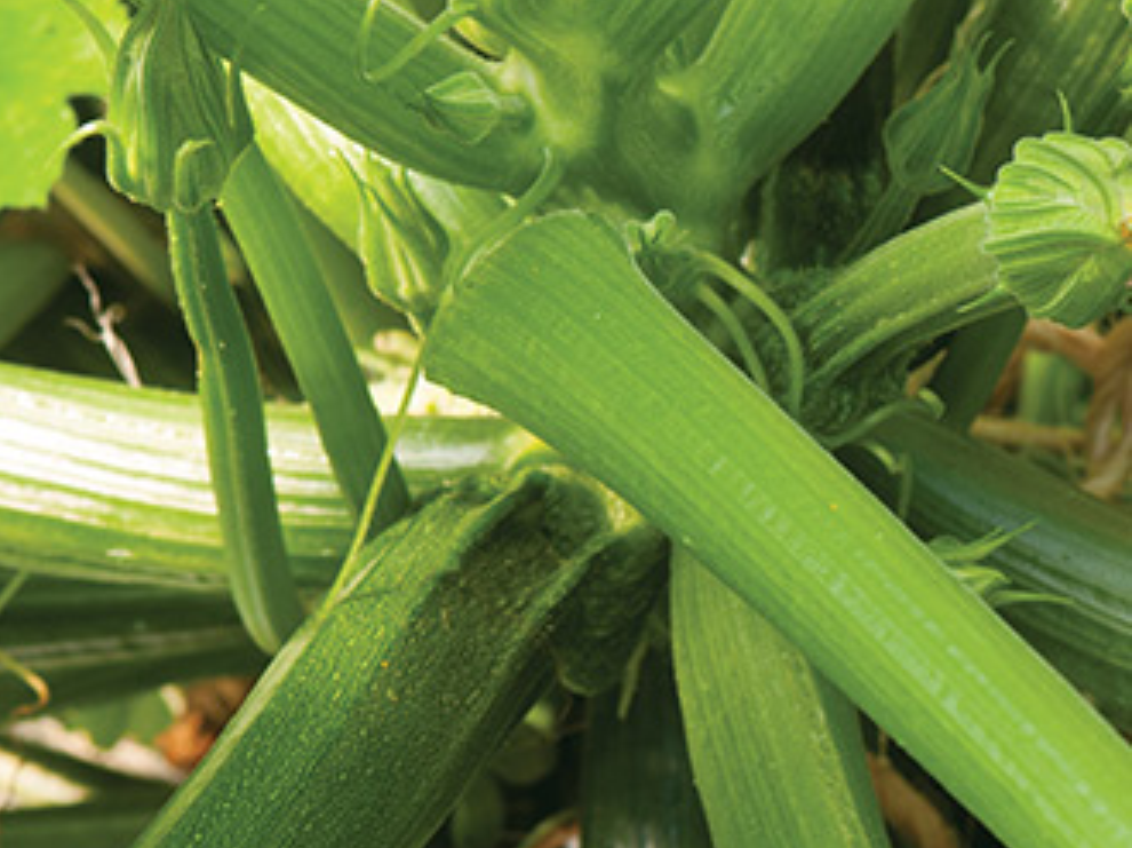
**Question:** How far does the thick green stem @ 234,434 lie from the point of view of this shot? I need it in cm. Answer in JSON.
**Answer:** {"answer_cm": 58.6}

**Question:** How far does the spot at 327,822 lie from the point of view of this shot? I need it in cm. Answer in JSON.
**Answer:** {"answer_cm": 56.7}

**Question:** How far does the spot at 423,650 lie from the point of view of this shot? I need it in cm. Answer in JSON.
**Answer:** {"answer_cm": 59.0}

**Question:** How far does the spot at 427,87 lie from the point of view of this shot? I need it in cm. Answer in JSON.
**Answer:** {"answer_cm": 54.4}

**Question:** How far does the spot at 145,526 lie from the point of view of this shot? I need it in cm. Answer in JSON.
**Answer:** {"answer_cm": 63.6}

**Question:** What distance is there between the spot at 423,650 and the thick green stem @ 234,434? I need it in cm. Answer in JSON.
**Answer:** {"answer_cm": 5.5}

